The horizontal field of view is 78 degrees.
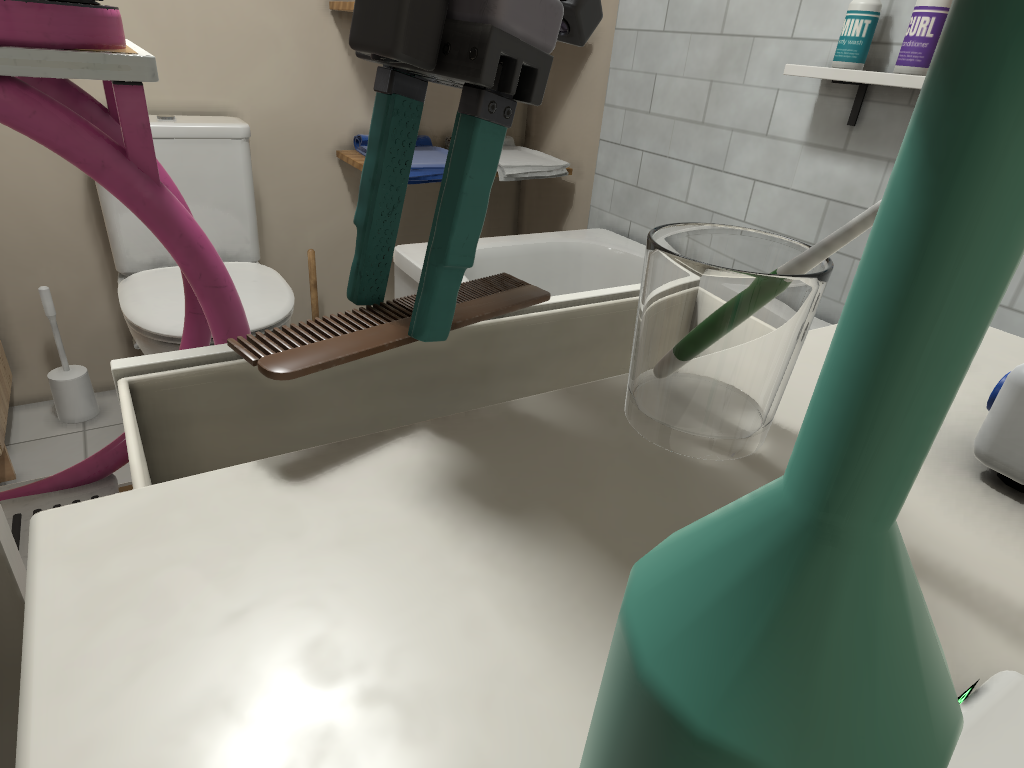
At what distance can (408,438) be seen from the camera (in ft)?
0.950

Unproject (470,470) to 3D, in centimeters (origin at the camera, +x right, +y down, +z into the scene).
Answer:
(-1.8, 3.7, 27.2)

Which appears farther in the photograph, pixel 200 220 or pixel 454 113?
pixel 454 113

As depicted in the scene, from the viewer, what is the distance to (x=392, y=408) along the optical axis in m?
0.561

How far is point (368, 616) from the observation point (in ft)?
0.657

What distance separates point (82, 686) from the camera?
172 mm

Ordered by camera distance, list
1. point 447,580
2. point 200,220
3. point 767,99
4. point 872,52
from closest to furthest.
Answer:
1. point 447,580
2. point 872,52
3. point 767,99
4. point 200,220

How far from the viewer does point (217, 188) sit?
1.676 meters

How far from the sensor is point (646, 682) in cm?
5.0

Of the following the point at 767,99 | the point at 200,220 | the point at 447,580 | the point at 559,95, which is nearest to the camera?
the point at 447,580

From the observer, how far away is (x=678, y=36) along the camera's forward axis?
64.08 inches

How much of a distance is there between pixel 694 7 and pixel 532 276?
78.2cm

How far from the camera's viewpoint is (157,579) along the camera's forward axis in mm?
206

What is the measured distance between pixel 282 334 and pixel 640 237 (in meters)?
1.723

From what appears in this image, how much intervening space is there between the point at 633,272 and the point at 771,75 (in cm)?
58.0

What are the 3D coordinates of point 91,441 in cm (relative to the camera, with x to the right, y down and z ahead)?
(-113.8, 15.6, 170.9)

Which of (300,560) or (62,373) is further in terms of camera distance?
(62,373)

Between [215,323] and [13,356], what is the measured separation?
139.1 cm

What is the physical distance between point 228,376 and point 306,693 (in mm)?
345

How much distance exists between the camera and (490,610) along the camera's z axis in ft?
0.677

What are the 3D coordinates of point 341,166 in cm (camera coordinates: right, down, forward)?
(-54.2, -69.1, 200.6)

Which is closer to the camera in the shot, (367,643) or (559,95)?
(367,643)

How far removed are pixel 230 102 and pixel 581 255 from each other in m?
1.079
